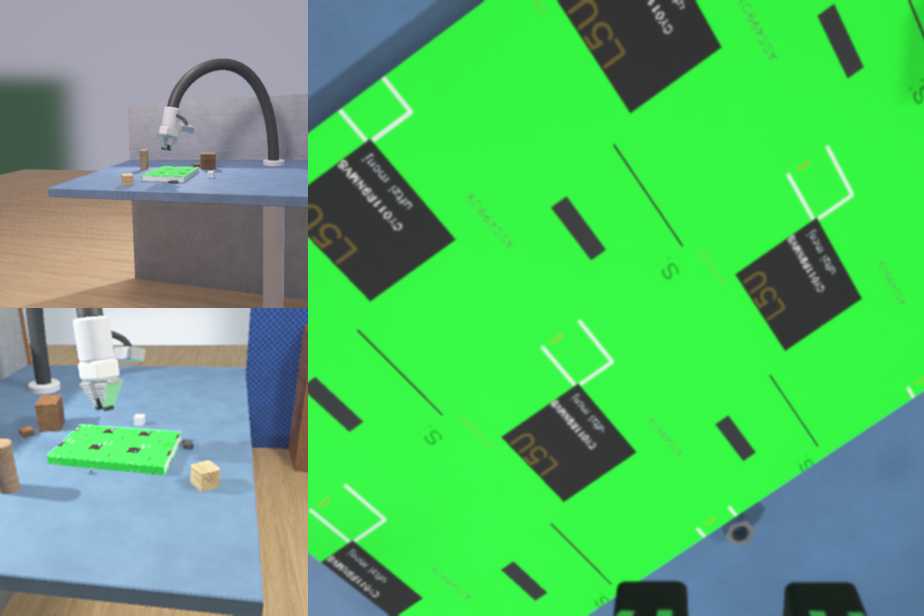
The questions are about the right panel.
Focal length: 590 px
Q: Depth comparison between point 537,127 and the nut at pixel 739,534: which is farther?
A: The nut at pixel 739,534 is the more distant one.
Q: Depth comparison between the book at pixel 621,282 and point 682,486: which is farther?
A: Point 682,486 is the more distant one.
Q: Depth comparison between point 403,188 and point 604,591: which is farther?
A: Point 604,591 is the more distant one.
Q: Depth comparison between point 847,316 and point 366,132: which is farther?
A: Point 847,316 is the more distant one.
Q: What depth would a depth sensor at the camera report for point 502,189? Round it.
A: I'd say 14 centimeters.
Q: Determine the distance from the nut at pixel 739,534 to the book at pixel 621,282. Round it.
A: I'd say 11 centimeters.
